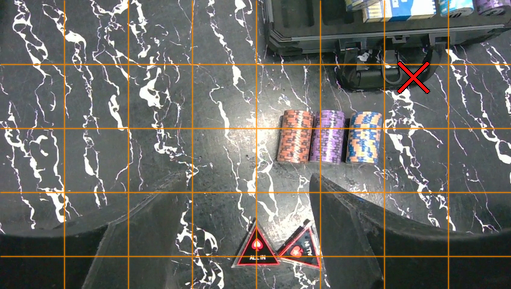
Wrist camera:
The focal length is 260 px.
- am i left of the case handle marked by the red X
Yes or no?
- yes
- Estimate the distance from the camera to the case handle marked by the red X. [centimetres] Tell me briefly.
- That's 36.2 cm.
